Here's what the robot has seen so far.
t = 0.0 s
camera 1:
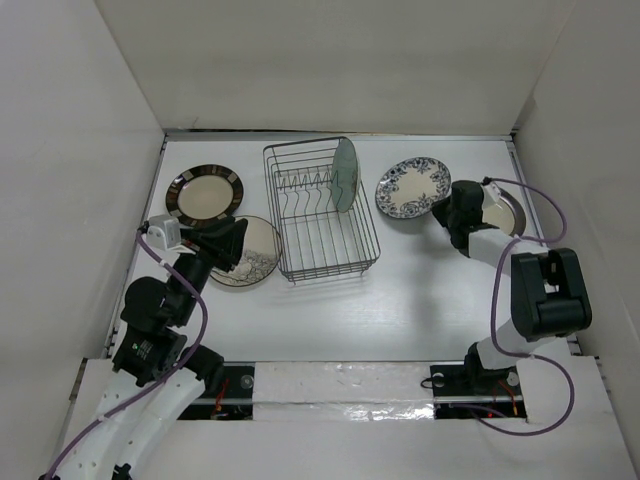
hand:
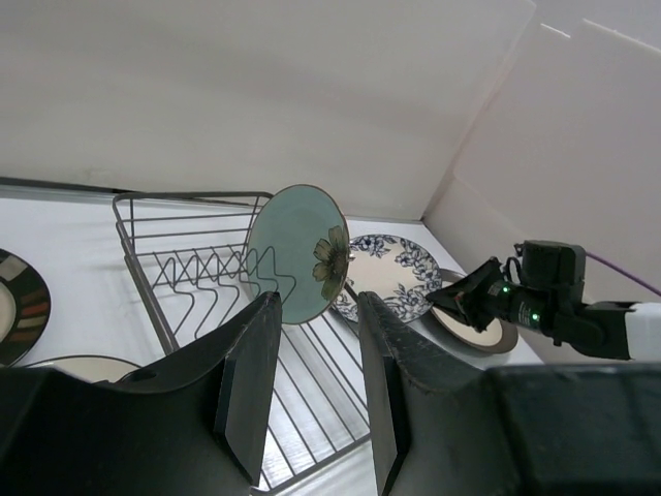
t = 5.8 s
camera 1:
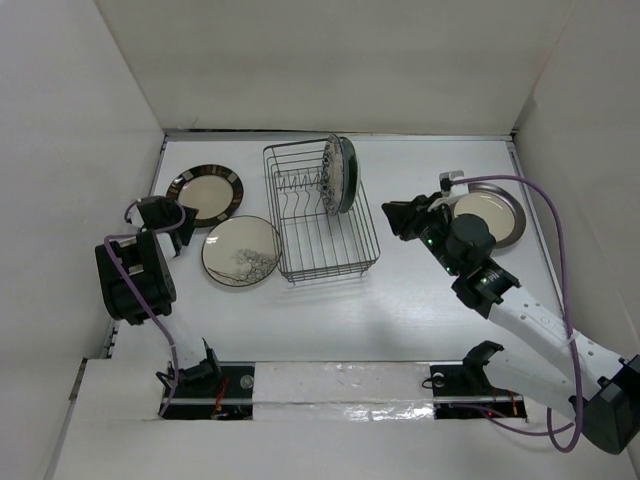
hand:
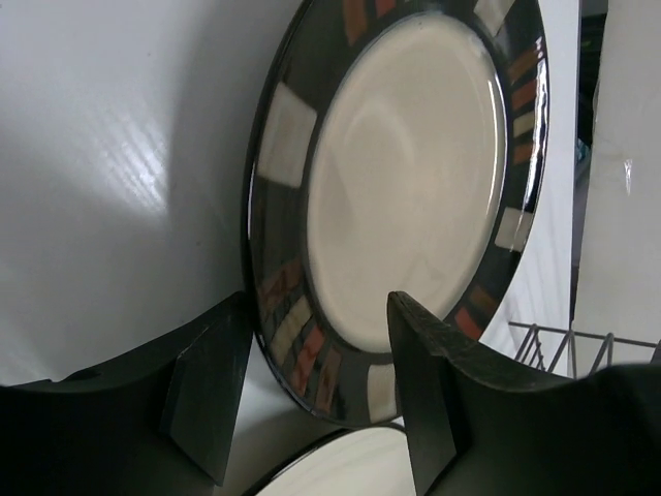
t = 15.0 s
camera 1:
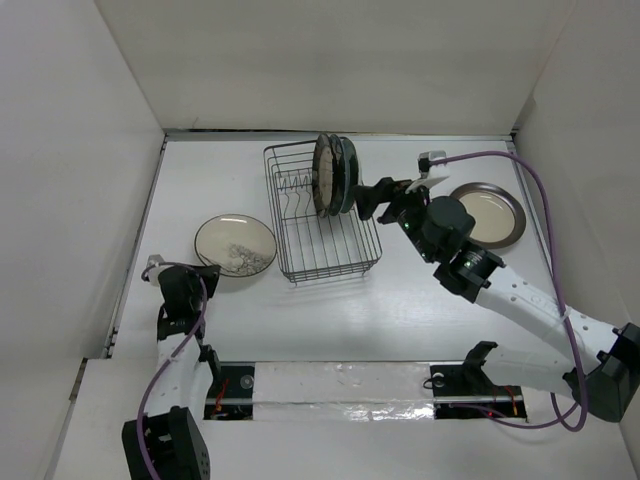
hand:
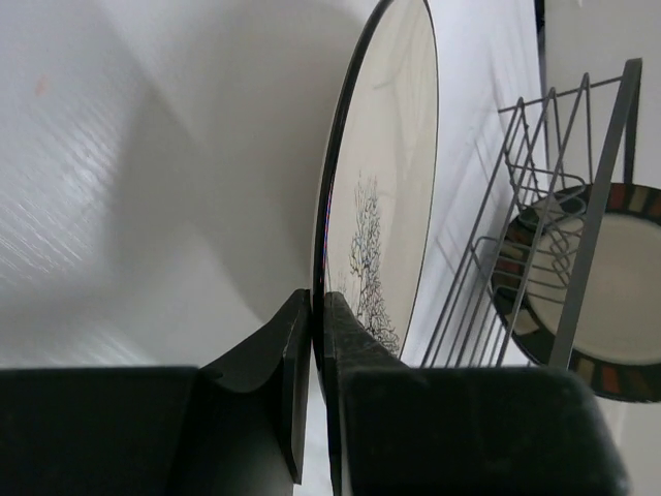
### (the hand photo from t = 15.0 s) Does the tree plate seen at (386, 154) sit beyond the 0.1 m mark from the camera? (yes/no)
Yes

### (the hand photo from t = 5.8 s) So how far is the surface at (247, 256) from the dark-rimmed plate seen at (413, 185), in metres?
0.105 m

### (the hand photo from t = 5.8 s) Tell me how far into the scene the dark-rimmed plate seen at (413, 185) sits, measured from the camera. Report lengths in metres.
0.195 m

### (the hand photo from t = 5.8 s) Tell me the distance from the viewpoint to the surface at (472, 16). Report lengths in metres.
0.182 m

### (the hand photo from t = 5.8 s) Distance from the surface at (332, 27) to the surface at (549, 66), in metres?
0.236 m

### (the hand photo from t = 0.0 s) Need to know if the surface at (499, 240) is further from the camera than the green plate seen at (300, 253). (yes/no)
Yes

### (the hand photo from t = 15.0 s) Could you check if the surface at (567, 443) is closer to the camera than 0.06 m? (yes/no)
Yes

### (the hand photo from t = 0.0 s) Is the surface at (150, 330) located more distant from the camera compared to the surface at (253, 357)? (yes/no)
Yes

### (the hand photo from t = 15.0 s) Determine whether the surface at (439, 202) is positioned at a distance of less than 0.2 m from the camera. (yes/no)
No

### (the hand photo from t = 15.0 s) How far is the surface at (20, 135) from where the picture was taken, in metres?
0.115 m

